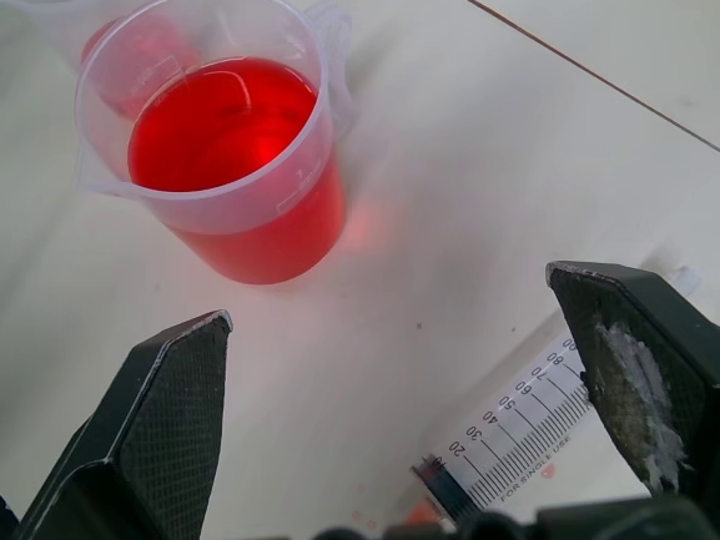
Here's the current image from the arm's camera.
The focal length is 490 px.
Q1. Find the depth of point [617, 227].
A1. It's 25.7 centimeters away.

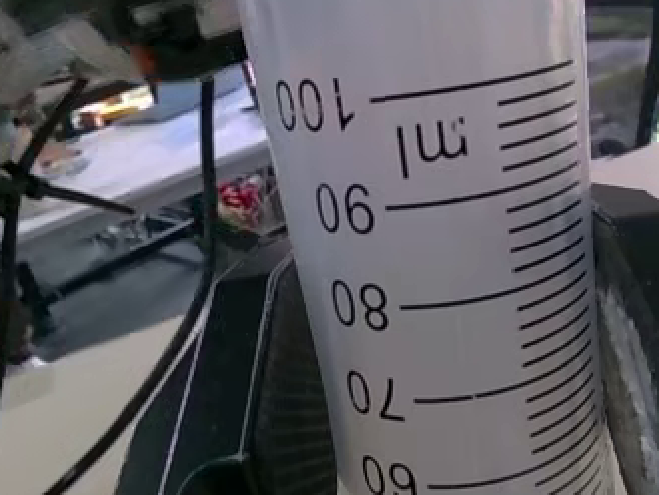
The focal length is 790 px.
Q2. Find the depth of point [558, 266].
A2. It's 7.4 centimeters away.

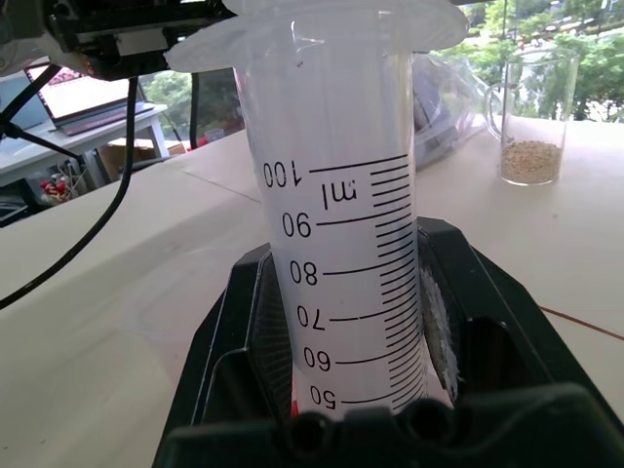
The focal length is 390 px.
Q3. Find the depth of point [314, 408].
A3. It's 8.6 centimeters away.

